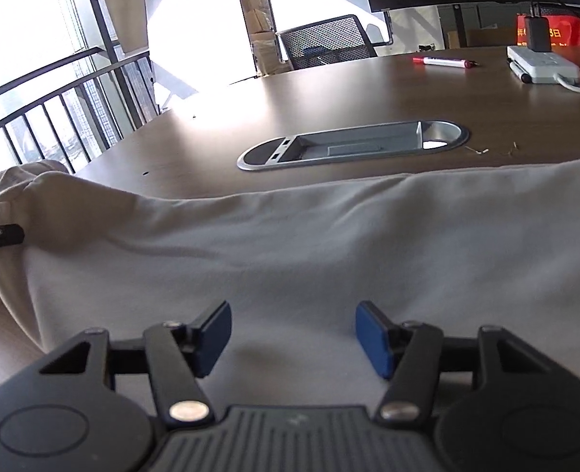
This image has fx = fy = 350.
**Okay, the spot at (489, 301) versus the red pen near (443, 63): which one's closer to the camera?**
the spot at (489, 301)

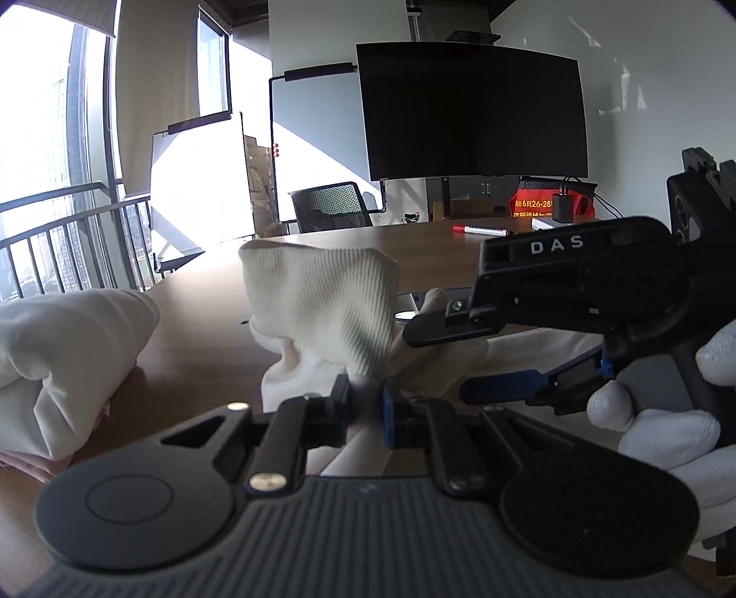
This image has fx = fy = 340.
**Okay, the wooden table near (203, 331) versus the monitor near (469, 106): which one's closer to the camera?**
the wooden table

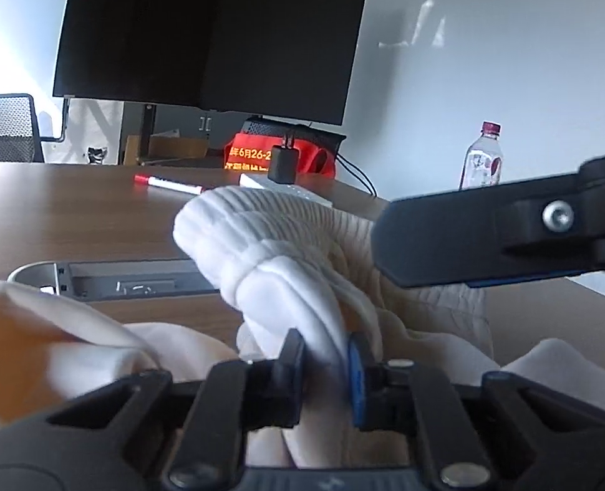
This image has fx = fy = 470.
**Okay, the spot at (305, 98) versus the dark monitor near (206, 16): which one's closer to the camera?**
the dark monitor near (206, 16)

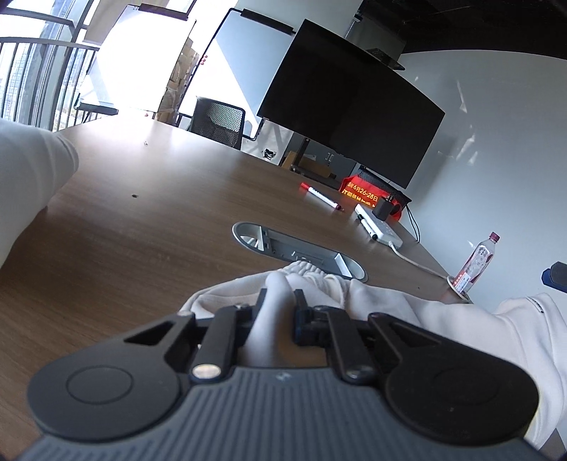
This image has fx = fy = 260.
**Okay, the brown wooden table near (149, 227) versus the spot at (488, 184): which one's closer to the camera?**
the brown wooden table near (149, 227)

